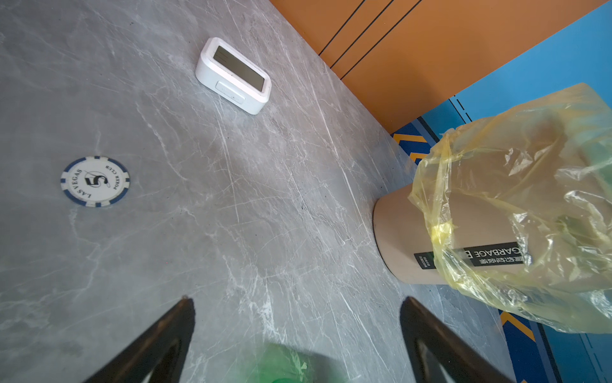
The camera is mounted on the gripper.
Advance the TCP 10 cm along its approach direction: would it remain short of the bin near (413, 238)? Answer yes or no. Yes
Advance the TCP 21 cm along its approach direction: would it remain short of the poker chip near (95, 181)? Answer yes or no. No
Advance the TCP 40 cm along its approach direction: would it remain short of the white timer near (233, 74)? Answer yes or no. No
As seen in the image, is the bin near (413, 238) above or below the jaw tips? Above
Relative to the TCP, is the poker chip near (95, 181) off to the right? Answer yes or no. No
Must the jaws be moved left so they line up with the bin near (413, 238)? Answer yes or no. No
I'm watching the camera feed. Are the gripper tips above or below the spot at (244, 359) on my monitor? Above
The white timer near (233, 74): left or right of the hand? Left
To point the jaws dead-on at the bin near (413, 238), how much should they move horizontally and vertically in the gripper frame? 17.3 cm to the right, then 11.7 cm down
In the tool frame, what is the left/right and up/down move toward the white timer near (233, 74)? 7.4 cm to the left, then 8.6 cm up
